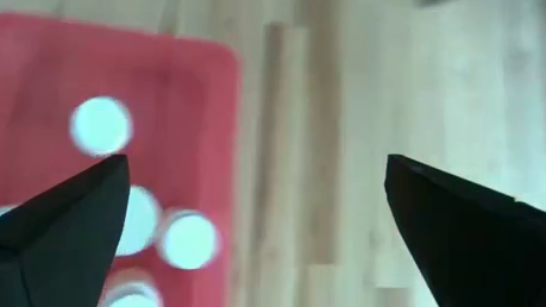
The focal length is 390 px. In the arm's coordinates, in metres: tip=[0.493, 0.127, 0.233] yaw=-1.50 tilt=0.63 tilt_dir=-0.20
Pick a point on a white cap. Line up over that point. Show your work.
White cap: at (99, 120)
Going straight down, the gripper lands at: (185, 188)
Offset right in the picture ≈ -0.067 m
Offset up in the picture ≈ 0.042 m
Picture right, in the arm's axes = (cos(yaw), sin(yaw)) = (cos(-1.50), sin(-1.50)) = (0.071, -0.997)
Picture up, in the arm's axes = (-sin(yaw), cos(yaw)) = (0.997, 0.071)
Move = offset right · picture right + offset up · picture up = -0.067 · (0.071, -0.997) + 0.042 · (0.997, 0.071) = (0.037, 0.070) m
New position = tip + move = (0.493, 0.127) + (0.037, 0.070) = (0.530, 0.197) m
Length of the move = √(0.037² + 0.070²) = 0.079 m
Already lined up (within 0.02 m)? 0.079 ≥ 0.02, so no
